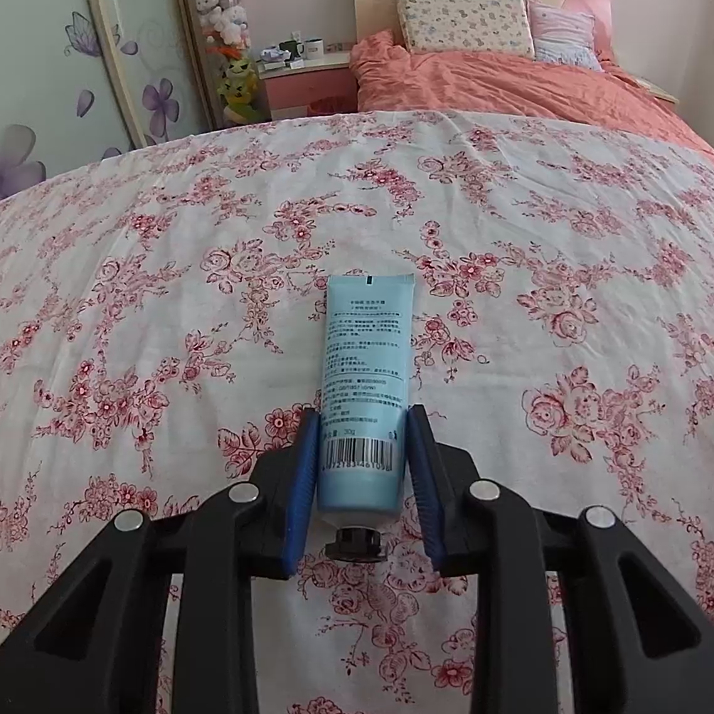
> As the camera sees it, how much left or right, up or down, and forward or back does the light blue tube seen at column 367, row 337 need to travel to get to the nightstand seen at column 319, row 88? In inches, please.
8.2 left / 42.8 up / 55.7 forward
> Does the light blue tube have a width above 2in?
no
